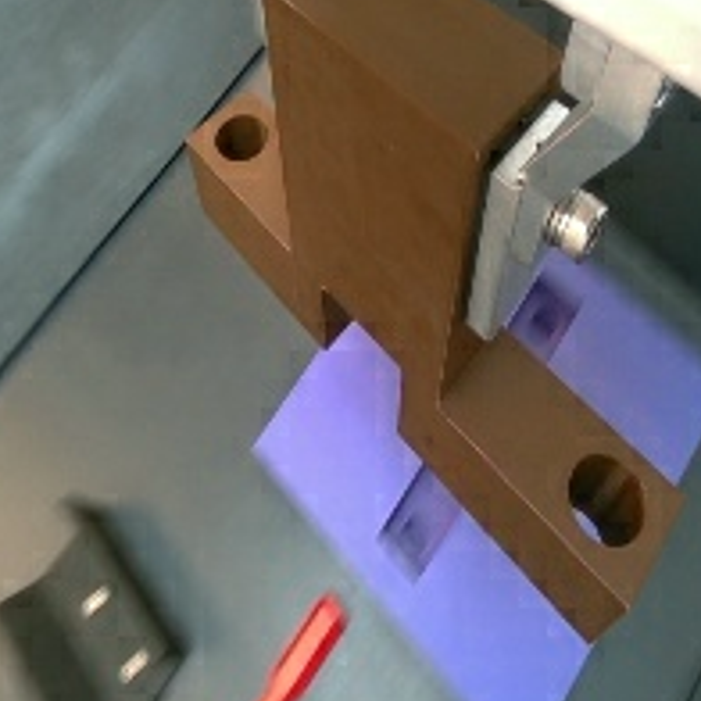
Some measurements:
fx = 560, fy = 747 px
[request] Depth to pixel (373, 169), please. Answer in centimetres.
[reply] around 12.1 centimetres
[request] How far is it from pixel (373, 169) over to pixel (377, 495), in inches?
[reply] around 11.0 inches
